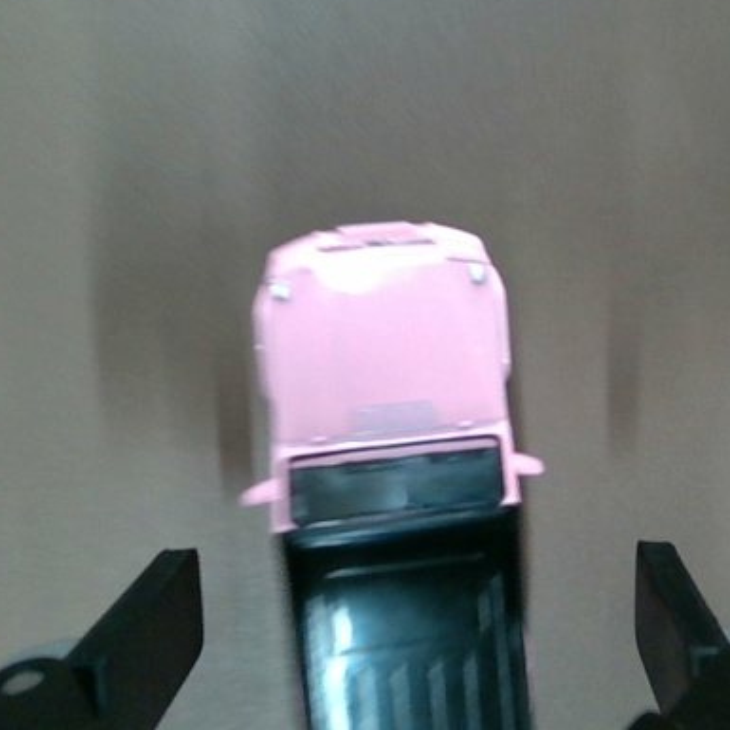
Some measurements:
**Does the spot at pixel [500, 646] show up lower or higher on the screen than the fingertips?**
lower

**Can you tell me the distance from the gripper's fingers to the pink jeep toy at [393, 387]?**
roughly 0.052 m

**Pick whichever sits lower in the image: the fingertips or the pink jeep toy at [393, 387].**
the fingertips

